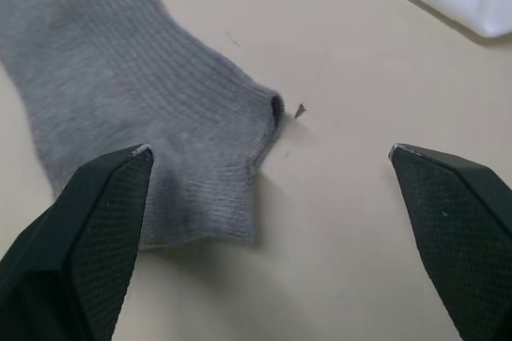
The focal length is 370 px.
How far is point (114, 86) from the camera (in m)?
0.146
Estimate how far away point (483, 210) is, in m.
0.065
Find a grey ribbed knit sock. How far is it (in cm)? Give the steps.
Pixel: (108, 76)
Edges: (49, 179), (186, 32)
Span in pixels = sqrt((186 - 49)**2 + (179 - 32)**2) = 201 px
Actual span ~ 7.8 cm
Depth = focal length * actual span / span in pixels = 370 * 7.8 / 201 = 14.4 cm
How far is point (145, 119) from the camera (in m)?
0.135
